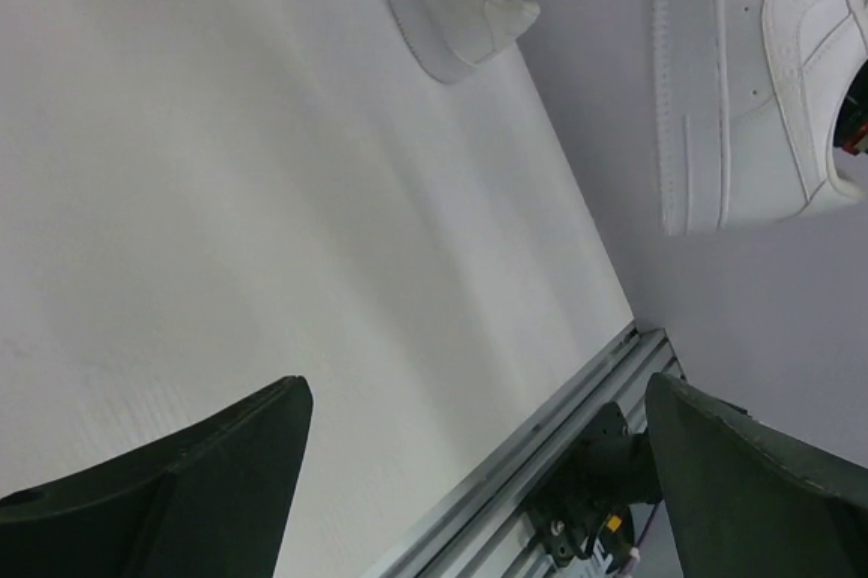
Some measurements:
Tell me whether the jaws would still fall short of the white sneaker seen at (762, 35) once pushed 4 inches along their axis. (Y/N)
Y
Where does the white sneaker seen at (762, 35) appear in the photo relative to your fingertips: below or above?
above
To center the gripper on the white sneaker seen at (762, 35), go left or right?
right
